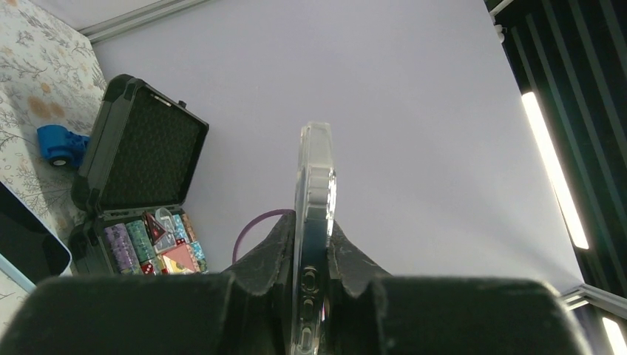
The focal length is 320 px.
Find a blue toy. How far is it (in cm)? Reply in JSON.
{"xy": [61, 144], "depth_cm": 47.5}
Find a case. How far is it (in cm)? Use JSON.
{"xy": [136, 170], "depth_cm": 56.0}
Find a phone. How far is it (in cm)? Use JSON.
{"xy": [35, 258], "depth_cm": 38.9}
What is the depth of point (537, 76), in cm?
219.5
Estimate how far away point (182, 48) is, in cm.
78.4
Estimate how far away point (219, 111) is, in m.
0.791
